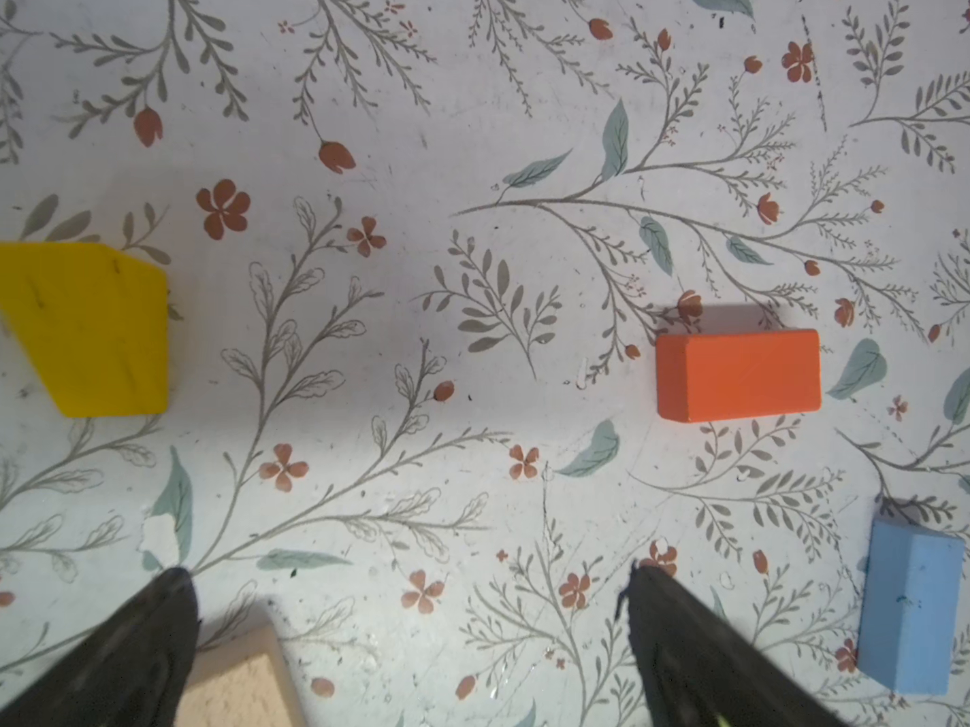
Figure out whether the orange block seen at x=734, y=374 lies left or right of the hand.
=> Right.
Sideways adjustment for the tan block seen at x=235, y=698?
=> Left 52 mm.
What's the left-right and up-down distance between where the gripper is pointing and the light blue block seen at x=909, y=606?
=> Right 200 mm and down 88 mm.
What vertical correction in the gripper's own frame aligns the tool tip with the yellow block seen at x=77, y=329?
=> Up 37 mm.
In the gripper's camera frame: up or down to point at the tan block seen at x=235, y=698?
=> Down.
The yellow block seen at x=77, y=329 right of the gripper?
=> No.
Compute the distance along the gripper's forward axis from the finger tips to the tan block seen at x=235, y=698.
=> Around 13 mm.
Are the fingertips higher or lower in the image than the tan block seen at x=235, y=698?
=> Higher.
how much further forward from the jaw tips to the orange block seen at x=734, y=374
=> Around 80 mm.
